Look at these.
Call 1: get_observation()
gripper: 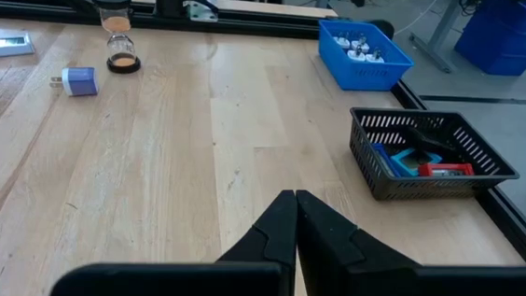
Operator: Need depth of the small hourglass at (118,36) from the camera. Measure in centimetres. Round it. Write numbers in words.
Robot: Forty-two centimetres.
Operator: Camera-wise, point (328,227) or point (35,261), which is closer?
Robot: Point (328,227).
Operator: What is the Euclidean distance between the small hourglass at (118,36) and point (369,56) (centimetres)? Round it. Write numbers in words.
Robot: Thirty-nine centimetres.
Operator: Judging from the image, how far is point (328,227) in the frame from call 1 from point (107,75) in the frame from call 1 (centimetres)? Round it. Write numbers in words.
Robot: Forty-four centimetres.
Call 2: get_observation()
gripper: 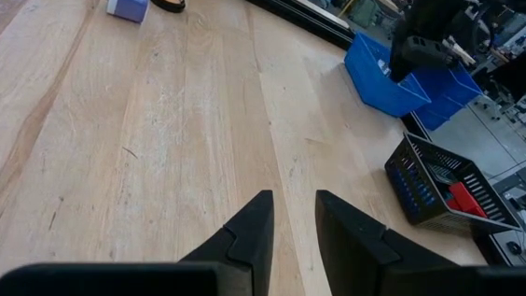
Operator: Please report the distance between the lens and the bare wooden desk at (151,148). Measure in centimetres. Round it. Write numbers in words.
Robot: Twenty-three centimetres.
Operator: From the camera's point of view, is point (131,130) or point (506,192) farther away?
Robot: Point (506,192).
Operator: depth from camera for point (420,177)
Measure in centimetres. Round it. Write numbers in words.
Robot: Thirty-three centimetres.
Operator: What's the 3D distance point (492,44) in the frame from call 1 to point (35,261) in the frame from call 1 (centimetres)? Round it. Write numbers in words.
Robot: Three hundred twenty-five centimetres.
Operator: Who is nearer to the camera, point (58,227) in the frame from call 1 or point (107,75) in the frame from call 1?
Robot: Point (58,227) in the frame from call 1.
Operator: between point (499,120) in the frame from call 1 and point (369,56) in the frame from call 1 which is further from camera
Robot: Point (499,120) in the frame from call 1.
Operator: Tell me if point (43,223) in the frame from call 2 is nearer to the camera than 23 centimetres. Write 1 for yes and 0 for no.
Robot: 1
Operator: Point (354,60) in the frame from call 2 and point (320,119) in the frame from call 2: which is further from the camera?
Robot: Point (354,60) in the frame from call 2.
